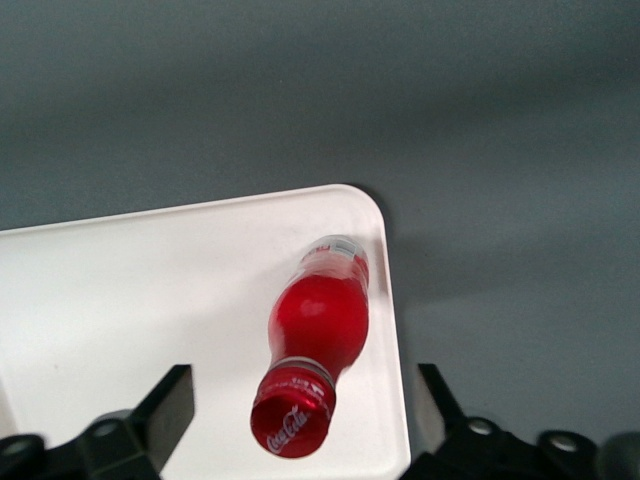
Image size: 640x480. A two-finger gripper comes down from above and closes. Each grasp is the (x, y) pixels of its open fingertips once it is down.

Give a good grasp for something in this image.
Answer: [[245, 342], [366, 367]]

